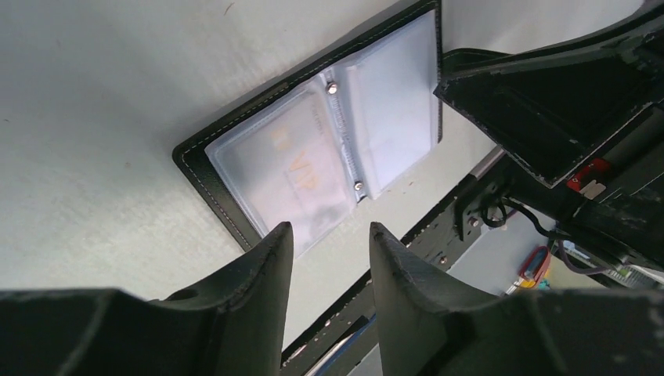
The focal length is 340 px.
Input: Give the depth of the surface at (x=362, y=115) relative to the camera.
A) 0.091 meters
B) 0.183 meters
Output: B
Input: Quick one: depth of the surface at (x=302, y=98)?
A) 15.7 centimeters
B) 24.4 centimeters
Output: A
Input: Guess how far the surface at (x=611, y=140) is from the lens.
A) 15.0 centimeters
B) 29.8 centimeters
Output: A
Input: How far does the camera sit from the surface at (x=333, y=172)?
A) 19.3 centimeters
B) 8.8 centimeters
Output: A
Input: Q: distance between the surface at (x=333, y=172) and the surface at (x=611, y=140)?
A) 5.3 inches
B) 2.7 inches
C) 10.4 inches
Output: A
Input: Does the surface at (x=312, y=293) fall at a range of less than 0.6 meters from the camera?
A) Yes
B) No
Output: A
